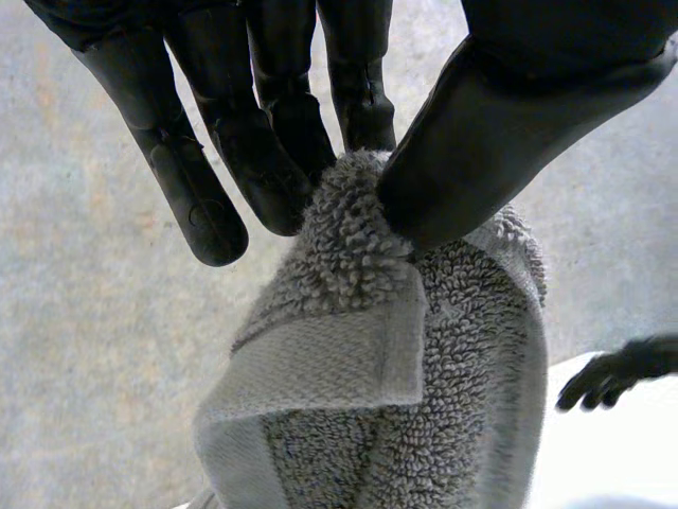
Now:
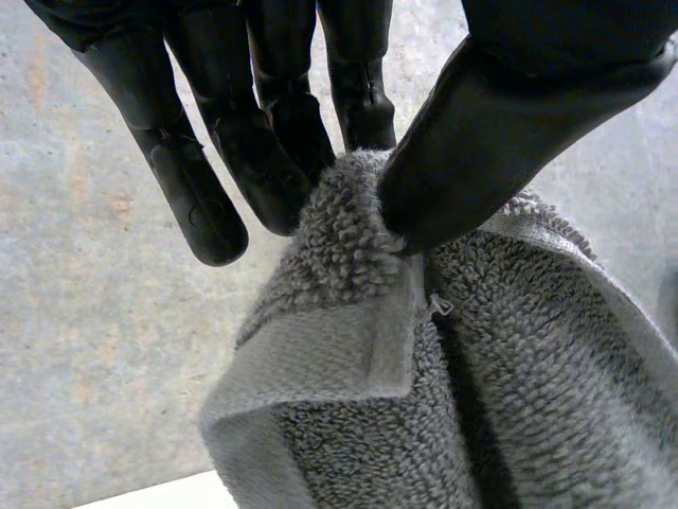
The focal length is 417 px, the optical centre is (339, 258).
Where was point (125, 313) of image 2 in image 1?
[160, 328]
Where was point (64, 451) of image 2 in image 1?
[117, 469]
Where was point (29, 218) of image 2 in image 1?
[55, 243]
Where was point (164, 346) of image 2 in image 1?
[202, 357]
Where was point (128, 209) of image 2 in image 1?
[151, 224]
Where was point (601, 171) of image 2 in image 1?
[623, 133]
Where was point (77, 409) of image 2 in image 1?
[125, 428]
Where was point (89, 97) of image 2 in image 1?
[100, 112]
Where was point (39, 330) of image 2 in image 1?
[79, 354]
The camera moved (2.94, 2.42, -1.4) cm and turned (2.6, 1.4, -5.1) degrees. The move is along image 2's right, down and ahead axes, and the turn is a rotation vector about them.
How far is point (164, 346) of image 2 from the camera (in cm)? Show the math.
Match in image 1: (202, 357)
Lens distortion: small
With the camera's turn undone = (202, 357) rotated by (-2.6, -1.4, 5.1) degrees = (180, 365)
Shift in y = 365 - 346 = 19 px
Pixels from centre = 365 - 258 = 107 px
Depth = (focal length * move down - pixels from centre * move ahead) / shift = (417 * 2.42 - 107 * (-1.4)) / 19 = (1009.14 - (-149.8)) / 19 = 1158.94 / 19 = 61.0 cm
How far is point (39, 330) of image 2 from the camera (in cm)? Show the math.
Match in image 1: (79, 354)
Lens distortion: small
With the camera's turn undone = (79, 354) rotated by (-2.6, -1.4, 5.1) degrees = (53, 351)
Shift in y = 351 - 330 = 21 px
Pixels from centre = 351 - 258 = 93 px
Depth = (focal length * move down - pixels from centre * move ahead) / shift = (417 * 2.42 - 93 * (-1.4)) / 21 = (1009.14 - (-130.2)) / 21 = 1139.34 / 21 = 54.3 cm
